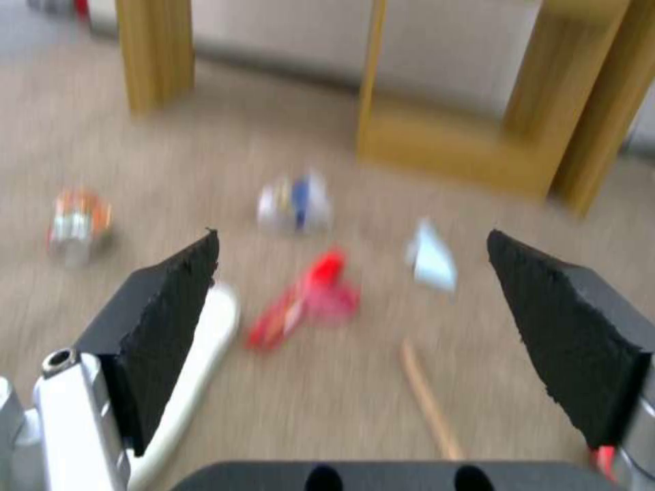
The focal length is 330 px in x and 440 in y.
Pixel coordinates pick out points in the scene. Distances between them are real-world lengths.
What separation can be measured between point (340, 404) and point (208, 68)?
1319mm

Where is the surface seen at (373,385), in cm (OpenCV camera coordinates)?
(6.6, 15.1, 47.2)

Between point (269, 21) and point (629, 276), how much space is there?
1.357 m

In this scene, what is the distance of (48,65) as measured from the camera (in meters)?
1.160

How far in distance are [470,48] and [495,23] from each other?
0.351ft

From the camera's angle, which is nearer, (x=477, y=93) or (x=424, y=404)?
(x=424, y=404)

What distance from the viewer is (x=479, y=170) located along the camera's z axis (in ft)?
3.056

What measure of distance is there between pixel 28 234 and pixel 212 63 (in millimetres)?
1043

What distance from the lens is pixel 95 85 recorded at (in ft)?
3.587

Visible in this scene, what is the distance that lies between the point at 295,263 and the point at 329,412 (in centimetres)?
24.6

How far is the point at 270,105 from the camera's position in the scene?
1.190 metres

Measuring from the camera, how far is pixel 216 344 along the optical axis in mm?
452

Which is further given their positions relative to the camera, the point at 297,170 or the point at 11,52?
the point at 11,52

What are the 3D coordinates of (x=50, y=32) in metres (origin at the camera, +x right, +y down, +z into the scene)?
(-1.221, -0.707, 1.436)

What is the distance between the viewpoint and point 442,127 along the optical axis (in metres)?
1.012

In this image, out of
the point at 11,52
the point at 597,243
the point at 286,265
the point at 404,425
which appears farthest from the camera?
the point at 11,52

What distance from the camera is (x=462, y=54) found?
1.335 m

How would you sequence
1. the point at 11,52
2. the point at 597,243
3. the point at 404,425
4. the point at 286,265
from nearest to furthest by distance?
the point at 404,425, the point at 286,265, the point at 597,243, the point at 11,52

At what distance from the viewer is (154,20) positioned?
0.943 meters

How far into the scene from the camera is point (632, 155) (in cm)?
141.0

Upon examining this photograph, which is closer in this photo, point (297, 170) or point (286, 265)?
point (286, 265)

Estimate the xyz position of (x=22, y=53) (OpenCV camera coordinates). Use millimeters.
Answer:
(-1131, -536, 1210)

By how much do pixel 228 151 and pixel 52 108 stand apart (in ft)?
1.718
